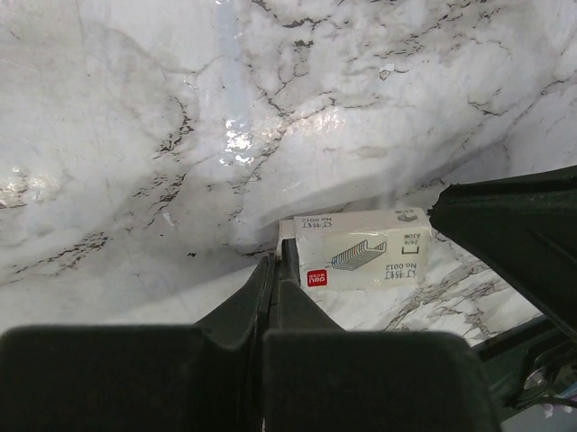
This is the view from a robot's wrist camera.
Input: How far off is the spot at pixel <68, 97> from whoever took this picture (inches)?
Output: 4.1 in
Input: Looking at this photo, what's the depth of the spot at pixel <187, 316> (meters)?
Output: 0.157 m
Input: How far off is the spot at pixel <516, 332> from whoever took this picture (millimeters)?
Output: 300 mm
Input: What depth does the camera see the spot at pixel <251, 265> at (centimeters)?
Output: 15.8 cm
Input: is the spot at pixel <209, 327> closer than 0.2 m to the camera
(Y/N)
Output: Y
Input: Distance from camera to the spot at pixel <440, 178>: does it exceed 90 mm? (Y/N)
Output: Y
